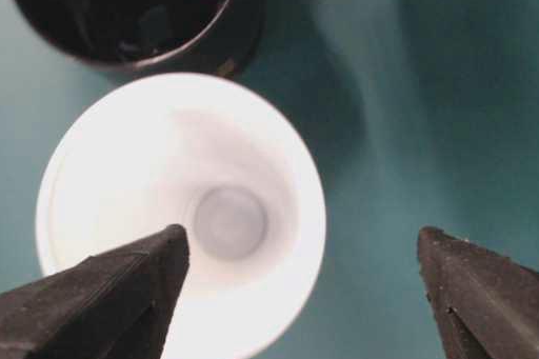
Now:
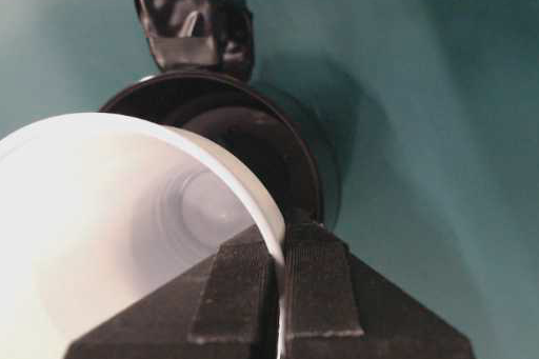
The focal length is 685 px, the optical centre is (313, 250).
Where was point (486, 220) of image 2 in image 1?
[403, 83]
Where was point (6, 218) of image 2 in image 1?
out of view
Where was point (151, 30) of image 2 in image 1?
out of view
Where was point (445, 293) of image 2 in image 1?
[354, 147]
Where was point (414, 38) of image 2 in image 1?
out of view
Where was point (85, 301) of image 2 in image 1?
out of view
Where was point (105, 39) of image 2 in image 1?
out of view
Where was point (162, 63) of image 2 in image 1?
out of view
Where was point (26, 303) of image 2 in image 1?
out of view
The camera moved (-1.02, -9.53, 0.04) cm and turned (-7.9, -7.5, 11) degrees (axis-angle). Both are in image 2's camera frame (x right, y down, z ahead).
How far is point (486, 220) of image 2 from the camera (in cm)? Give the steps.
Match in image 1: (403, 83)
Lens distortion: small
Corrected for the turn = (403, 83) rotated by (7.9, 7.5, -11) degrees = (457, -51)
Disparity in y = -51 - 220 = -271 px
Pixels from centre = -51 - 250 = -301 px
Depth = (focal length * move down - pixels from centre * move ahead) / disparity = (685 * (-9.53) - (-301) * 0.04) / (-271) = (-6528.05 - (-12.04)) / (-271) = -6516.01 / (-271) = 24.0 cm
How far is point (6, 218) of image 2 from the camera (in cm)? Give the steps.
Match in image 1: out of view, so can't triangulate
Depth by eye: about 16.1 cm
